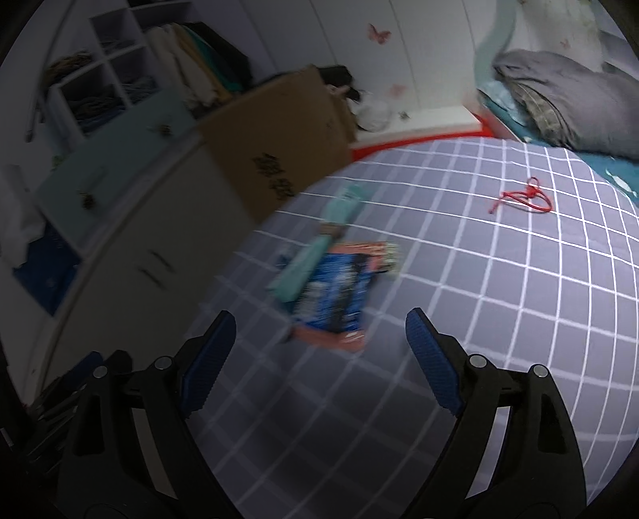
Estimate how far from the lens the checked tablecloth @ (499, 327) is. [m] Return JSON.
{"value_m": 0.128}
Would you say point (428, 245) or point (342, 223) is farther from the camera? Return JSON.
{"value": "point (342, 223)"}
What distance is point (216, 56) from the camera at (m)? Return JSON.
{"value_m": 0.806}
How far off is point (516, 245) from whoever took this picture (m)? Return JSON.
{"value_m": 0.160}
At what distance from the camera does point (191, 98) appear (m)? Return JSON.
{"value_m": 0.823}
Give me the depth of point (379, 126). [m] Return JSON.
{"value_m": 1.130}
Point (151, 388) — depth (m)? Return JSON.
{"value_m": 0.052}
